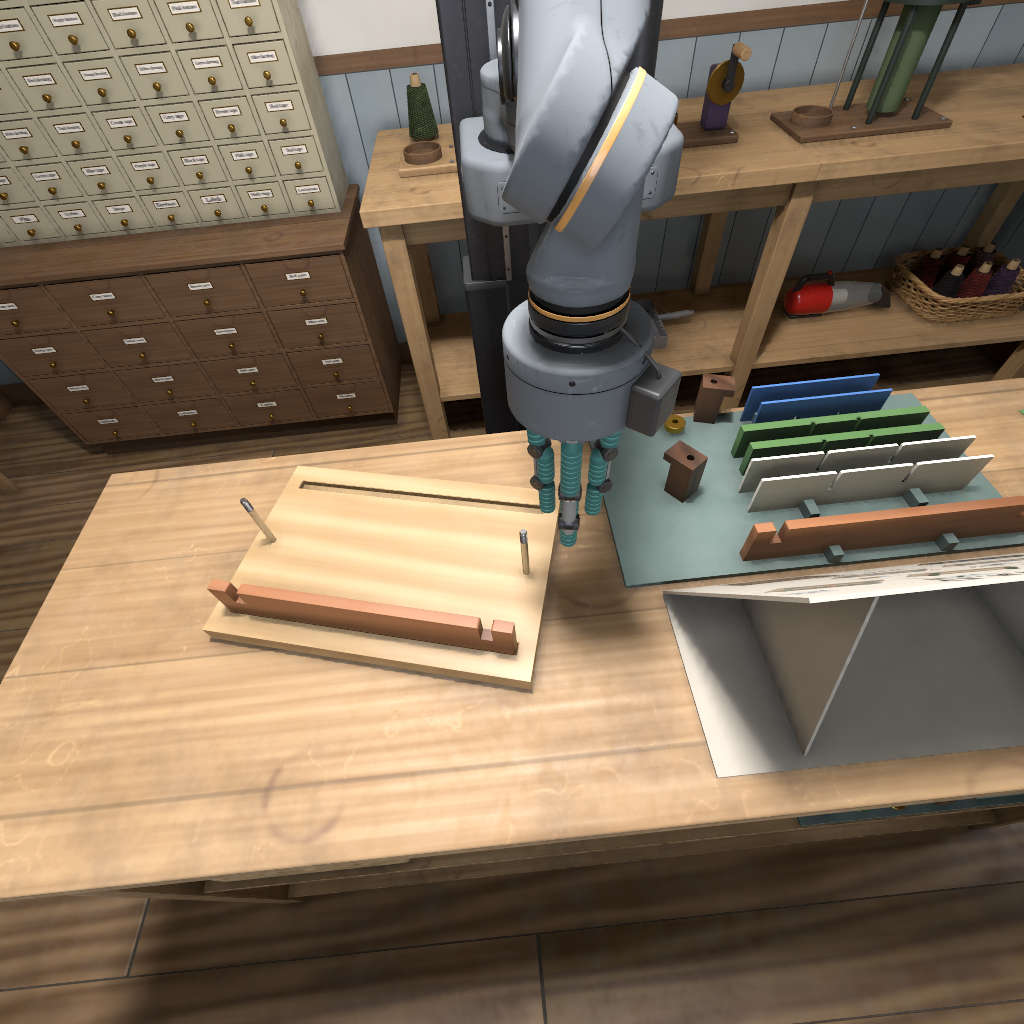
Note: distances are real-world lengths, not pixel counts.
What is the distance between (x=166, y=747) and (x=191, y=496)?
0.350 meters

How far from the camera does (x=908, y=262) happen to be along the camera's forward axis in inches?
76.72

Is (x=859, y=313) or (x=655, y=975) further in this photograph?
(x=859, y=313)

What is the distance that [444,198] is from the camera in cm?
125.9

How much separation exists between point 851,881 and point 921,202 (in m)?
2.253

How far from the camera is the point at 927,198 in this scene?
1.916 meters

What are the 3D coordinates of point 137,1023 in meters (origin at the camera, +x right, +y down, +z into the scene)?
(-0.739, 1.010, 1.021)

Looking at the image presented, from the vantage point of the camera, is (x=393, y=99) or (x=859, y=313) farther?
(x=859, y=313)

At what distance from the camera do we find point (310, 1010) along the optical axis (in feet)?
3.336

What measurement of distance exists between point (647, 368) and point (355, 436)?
1838mm

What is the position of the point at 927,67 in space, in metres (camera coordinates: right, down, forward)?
(1.288, -1.378, 1.605)

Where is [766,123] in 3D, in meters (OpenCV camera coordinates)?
(0.703, -1.073, 1.429)

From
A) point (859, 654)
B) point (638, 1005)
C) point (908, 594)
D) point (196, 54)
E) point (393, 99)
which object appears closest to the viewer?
point (859, 654)

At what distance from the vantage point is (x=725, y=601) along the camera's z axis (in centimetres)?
57.8

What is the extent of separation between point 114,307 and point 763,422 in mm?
1827

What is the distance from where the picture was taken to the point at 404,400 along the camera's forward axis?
2.139 meters

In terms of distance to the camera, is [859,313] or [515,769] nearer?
[515,769]

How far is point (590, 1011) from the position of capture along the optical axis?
39.01 inches

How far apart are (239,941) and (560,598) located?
1.134m

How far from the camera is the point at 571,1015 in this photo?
989 mm

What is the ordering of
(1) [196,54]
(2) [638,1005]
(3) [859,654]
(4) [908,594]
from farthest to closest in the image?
(1) [196,54] → (2) [638,1005] → (4) [908,594] → (3) [859,654]

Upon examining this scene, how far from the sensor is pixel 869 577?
42.4cm

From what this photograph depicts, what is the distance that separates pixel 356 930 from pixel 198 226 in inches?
76.02
